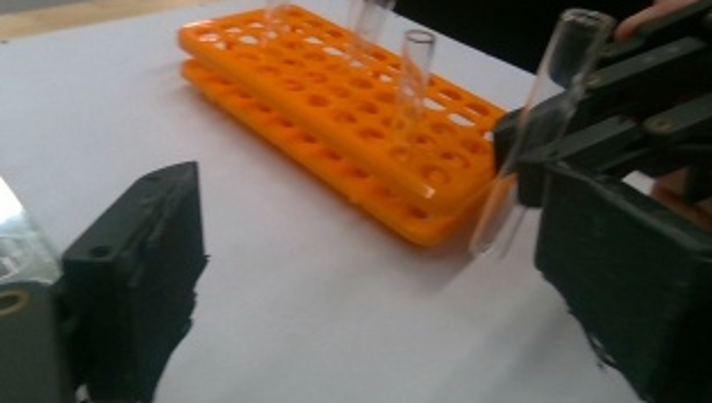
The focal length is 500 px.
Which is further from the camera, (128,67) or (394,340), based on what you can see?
(128,67)

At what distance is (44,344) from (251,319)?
0.181m

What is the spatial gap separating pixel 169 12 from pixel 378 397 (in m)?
0.429

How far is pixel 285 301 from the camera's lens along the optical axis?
248 millimetres

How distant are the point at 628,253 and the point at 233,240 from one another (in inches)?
8.76

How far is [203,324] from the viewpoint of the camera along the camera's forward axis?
22.8 centimetres

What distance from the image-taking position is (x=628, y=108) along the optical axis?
7.80 inches

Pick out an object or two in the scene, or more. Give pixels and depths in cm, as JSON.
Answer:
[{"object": "orange rack", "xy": [340, 119], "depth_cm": 30.5}, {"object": "held tube", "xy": [542, 128], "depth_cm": 17.0}]

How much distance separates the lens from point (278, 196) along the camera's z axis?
30.7cm

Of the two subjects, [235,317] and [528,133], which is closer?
[528,133]

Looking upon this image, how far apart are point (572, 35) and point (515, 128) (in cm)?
4.7

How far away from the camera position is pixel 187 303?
0.093m

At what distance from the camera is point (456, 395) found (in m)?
0.230

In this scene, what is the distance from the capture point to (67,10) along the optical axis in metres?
0.491

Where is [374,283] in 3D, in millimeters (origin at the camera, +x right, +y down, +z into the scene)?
(9, 44, 270)

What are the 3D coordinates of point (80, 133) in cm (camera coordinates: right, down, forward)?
(-18.4, -4.5, 31.4)

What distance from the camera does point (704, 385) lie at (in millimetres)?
74

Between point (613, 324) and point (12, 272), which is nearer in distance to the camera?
point (613, 324)
